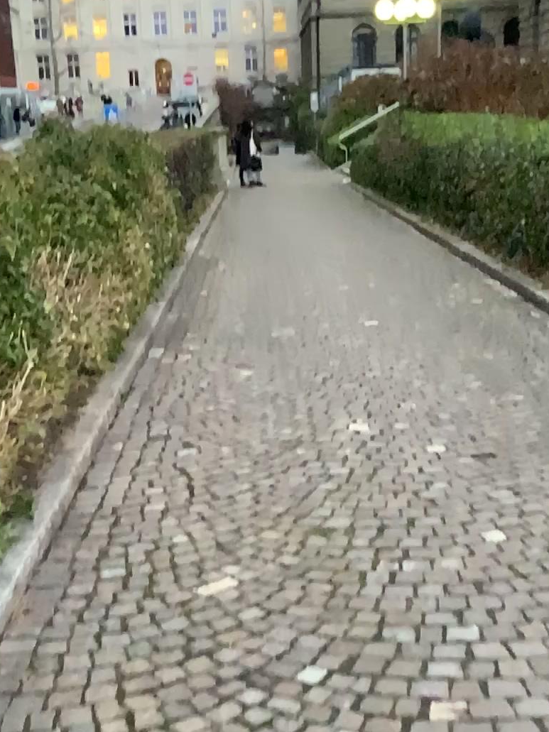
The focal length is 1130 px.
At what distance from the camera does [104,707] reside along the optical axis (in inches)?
114

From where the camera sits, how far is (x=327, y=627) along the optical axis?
330cm

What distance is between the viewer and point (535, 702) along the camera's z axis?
279cm

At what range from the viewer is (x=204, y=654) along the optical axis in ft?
10.4

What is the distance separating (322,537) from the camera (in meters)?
4.02

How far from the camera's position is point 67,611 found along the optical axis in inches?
139

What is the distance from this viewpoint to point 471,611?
3351 mm

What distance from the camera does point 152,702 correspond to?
9.54 feet
